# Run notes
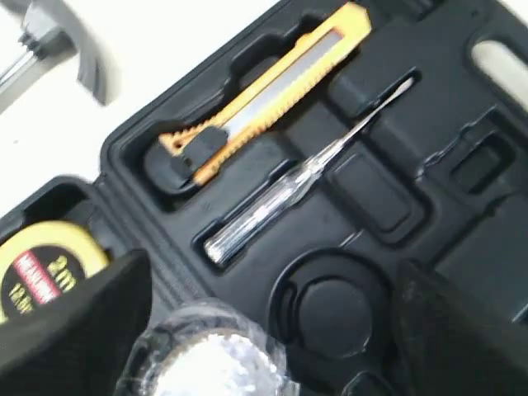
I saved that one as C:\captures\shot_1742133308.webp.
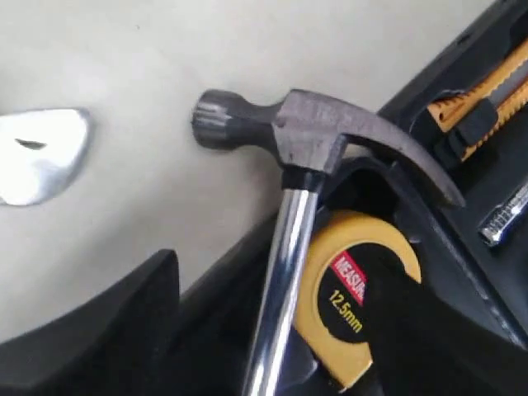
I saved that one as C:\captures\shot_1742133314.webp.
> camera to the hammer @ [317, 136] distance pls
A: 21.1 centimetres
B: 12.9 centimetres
B
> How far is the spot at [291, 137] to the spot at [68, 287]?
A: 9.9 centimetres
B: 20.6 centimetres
A
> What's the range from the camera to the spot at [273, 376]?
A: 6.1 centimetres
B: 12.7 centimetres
B
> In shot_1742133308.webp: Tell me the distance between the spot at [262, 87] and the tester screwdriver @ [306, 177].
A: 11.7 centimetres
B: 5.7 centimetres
B
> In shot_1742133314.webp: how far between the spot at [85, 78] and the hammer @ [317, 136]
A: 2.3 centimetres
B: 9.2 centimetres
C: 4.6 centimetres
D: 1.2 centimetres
B
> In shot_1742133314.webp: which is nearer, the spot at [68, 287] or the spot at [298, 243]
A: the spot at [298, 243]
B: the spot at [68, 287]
A
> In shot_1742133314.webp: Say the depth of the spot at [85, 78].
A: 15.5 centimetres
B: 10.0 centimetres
A
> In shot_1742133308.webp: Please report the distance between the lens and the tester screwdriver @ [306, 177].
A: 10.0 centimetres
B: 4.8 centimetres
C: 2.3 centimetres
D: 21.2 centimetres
D
